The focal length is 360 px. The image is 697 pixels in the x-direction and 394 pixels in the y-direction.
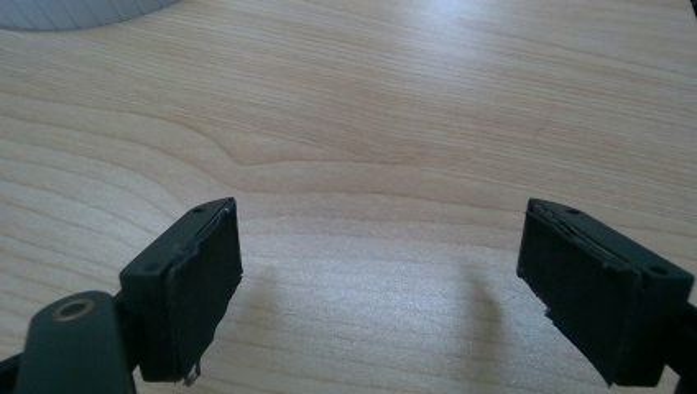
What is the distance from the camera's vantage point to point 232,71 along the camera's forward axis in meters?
0.160

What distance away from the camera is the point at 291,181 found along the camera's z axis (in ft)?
0.434

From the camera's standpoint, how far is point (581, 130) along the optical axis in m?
0.146

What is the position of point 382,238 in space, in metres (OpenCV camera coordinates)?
(0.012, 0.014, 0.122)

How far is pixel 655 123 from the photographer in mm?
148

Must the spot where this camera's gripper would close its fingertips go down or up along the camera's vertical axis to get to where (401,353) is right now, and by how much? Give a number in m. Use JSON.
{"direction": "down", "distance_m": 0.038}

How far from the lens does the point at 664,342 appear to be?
0.061 m

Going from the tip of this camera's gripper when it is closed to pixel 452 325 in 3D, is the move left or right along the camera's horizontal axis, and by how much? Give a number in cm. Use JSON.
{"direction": "right", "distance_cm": 2.3}

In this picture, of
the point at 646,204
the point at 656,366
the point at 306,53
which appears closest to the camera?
the point at 656,366

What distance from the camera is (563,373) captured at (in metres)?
0.103

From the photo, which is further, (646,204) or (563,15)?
(563,15)

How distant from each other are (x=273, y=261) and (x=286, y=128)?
0.056 metres

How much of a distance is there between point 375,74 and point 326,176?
0.057 metres

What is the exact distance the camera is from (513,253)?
12.0 cm

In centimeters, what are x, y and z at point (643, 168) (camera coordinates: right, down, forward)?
(11.5, -1.2, 13.7)

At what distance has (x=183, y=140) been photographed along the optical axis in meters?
0.141

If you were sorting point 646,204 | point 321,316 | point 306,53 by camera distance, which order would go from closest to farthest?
point 321,316 → point 646,204 → point 306,53

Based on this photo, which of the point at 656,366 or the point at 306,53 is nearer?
the point at 656,366

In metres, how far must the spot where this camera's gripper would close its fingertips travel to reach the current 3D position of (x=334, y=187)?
0.026

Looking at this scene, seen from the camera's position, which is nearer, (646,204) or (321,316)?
(321,316)

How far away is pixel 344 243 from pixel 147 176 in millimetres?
79

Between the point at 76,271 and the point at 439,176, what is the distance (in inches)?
5.06

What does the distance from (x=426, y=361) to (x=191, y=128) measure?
12.2cm

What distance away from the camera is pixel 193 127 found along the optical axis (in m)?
0.144

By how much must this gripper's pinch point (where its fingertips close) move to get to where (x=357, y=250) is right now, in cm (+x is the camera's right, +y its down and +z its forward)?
(-0.6, 0.9, 0.7)

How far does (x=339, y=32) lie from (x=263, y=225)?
0.348ft

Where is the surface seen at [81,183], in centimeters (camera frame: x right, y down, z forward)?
(-9.9, -0.6, 13.1)
